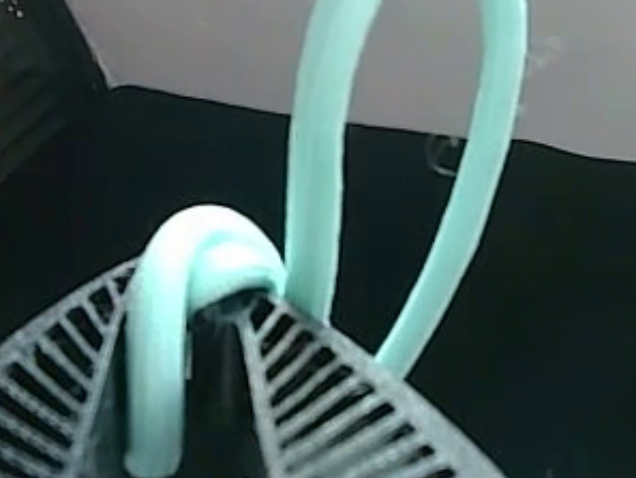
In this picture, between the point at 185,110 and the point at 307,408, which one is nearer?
the point at 307,408

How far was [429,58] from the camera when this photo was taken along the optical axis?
61.2 cm

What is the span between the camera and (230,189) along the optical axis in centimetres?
72.1

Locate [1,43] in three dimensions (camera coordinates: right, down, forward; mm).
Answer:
(-269, -164, 793)

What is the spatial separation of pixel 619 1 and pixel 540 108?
0.106 metres

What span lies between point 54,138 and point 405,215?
0.384 meters

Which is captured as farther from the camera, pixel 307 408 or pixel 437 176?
pixel 437 176

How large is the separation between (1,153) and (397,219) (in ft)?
1.236

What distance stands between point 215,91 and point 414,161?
0.663 ft

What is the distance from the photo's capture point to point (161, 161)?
79.4 cm

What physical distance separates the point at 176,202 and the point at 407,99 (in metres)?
0.197

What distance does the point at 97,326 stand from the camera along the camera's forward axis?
0.121 meters

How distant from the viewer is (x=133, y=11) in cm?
75.5

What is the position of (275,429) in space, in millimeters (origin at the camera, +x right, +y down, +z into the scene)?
(-5, 19, 103)

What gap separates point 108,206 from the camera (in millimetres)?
776

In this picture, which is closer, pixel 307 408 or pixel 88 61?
pixel 307 408

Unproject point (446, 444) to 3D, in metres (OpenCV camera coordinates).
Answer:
(0.012, 0.020, 0.101)

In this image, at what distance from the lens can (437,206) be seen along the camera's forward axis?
2.092 feet

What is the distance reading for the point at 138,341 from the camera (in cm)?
12.0

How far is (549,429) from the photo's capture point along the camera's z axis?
0.502m

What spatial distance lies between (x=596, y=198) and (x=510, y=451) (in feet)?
0.573
